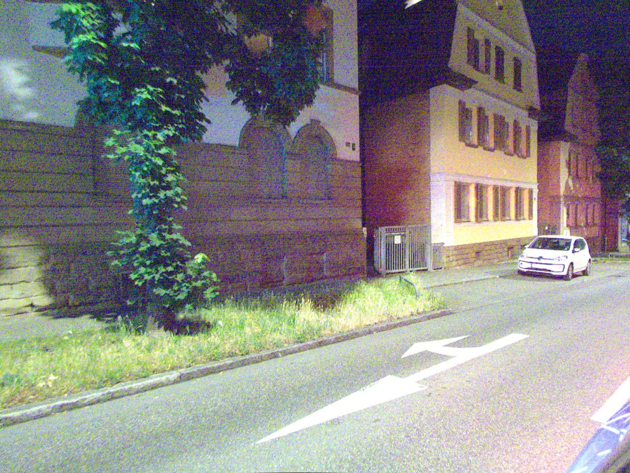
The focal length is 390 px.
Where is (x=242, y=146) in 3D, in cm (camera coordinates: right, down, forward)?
(-164, -194, 871)

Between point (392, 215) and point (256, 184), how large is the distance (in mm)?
8786

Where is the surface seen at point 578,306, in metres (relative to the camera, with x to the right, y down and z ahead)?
(5.50, 1.41, 8.40)

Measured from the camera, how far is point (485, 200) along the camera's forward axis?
16666 mm

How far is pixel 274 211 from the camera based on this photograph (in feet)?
30.8

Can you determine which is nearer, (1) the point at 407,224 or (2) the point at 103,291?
(2) the point at 103,291

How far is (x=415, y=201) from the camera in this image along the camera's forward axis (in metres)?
15.8

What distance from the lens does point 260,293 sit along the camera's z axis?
8.66 metres

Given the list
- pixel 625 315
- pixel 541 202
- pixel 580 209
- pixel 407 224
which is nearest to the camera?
pixel 625 315

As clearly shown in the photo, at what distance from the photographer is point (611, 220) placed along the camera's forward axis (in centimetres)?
3436

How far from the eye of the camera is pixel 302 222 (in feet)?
32.9

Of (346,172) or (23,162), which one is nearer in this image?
(23,162)

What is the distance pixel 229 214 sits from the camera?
8.57m

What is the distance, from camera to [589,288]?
1128 centimetres

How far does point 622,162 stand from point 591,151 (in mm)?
3799

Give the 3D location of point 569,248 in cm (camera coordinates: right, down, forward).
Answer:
(879, 41, 1387)

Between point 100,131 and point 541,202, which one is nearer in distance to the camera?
point 100,131

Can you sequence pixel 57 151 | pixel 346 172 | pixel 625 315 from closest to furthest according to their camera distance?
1. pixel 57 151
2. pixel 625 315
3. pixel 346 172

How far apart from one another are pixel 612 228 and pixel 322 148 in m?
34.6

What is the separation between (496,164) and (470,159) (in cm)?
237

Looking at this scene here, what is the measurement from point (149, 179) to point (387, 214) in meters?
13.4

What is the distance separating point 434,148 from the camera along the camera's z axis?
1508cm

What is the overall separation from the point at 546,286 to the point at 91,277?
11668 millimetres
